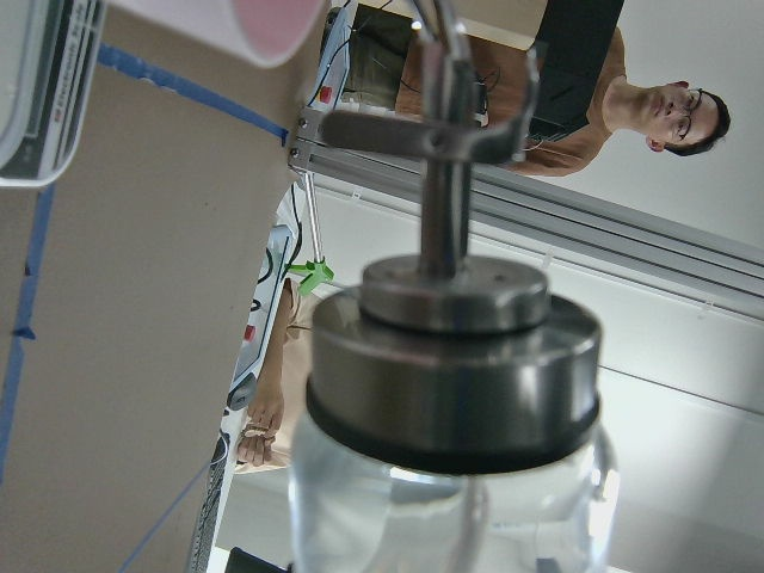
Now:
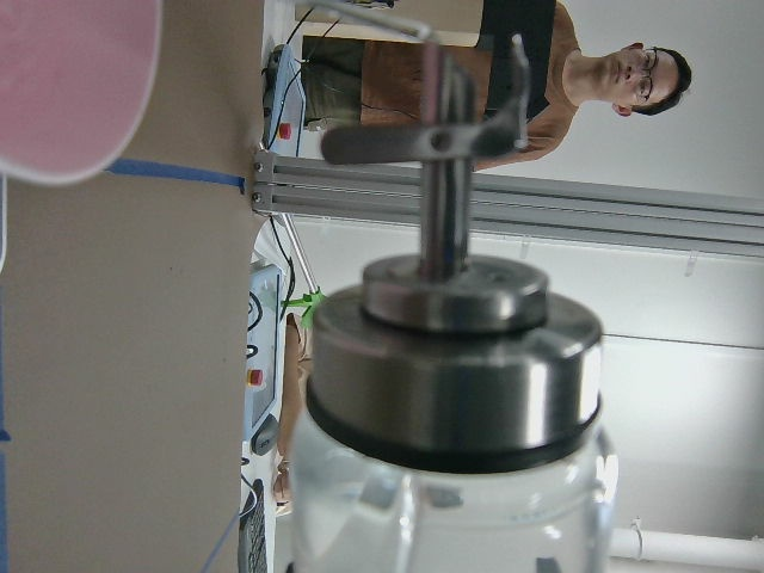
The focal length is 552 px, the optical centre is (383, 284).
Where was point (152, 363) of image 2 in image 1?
[170, 294]
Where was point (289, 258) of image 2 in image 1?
[300, 222]
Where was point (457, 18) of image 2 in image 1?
[516, 18]
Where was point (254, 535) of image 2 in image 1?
[212, 487]
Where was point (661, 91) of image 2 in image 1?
[698, 133]
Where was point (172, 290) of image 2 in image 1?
[202, 226]
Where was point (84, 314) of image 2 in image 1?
[122, 230]
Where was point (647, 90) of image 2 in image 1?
[684, 129]
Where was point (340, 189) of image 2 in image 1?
[380, 162]
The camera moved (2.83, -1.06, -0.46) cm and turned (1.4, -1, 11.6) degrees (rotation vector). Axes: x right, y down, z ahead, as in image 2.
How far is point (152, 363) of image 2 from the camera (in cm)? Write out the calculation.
Same point in image 1: (170, 294)
Lens distortion: small
Without the rotation = (170, 294) rotated by (-1.4, 1, -11.6) degrees = (188, 349)
Parallax in x = 188 − 152 = 36 px
Pixels from centre = 188 − 383 = -195 px
Depth = (focal length × move right − pixels from centre × move ahead) ÷ parallax = (552 × 2.83 − (-195) × (-0.46)) ÷ 36 = (1562.16 − 89.7) ÷ 36 = 1472.46 ÷ 36 = 40.9 cm
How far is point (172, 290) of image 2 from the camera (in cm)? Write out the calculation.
Same point in image 1: (202, 226)
Lens distortion: small
Without the rotation = (202, 226) rotated by (-1.4, 1, -11.6) degrees = (206, 276)
Parallax in x = 206 − 172 = 34 px
Pixels from centre = 206 − 383 = -177 px
Depth = (focal length × move right − pixels from centre × move ahead) ÷ parallax = (552 × 2.83 − (-177) × (-0.46)) ÷ 34 = (1562.16 − 81.42) ÷ 34 = 1480.74 ÷ 34 = 43.6 cm
